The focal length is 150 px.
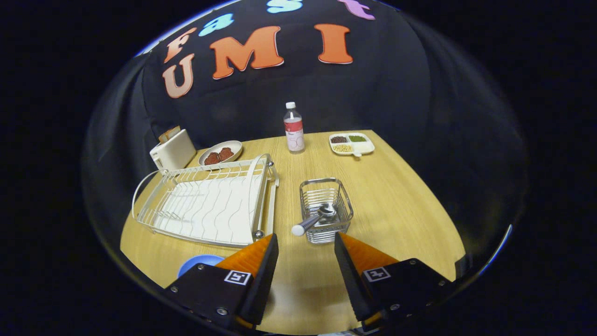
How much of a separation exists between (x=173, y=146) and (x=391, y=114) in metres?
0.984

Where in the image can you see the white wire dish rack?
[205,203]

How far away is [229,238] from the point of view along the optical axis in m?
0.265

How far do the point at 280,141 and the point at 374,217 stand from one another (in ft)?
1.612

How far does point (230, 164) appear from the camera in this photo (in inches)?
14.66

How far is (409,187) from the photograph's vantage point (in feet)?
1.116

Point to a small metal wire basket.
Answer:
(325, 205)

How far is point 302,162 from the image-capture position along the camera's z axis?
0.474m

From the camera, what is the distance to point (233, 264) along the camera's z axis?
80 mm

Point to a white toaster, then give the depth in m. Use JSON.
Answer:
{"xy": [173, 150], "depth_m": 0.443}

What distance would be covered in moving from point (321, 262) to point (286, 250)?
69 mm

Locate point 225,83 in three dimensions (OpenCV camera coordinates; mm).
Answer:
(-364, -487, 523)

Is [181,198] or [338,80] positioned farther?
[338,80]

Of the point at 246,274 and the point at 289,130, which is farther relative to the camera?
the point at 289,130

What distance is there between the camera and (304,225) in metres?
0.139

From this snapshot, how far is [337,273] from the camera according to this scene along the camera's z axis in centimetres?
20.0

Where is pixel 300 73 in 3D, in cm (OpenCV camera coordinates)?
(-0.9, -48.1, 51.0)

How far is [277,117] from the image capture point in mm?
665

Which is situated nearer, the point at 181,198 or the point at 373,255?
the point at 373,255

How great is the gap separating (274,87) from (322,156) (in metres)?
0.414

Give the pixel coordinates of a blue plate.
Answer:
(190, 264)

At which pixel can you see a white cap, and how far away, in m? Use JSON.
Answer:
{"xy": [290, 105], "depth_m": 0.409}
